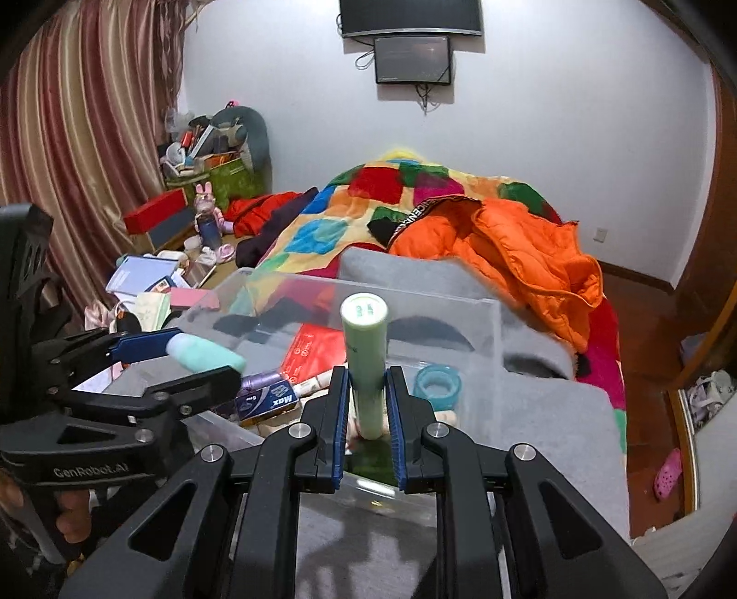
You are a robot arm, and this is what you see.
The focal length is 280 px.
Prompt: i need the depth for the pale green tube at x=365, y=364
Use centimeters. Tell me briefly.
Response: 10.6 cm from the camera.

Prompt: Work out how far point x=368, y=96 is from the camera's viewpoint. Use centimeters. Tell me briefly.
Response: Around 128.2 cm.

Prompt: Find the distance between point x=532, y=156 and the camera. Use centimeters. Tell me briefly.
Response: I'd estimate 121.8 cm.

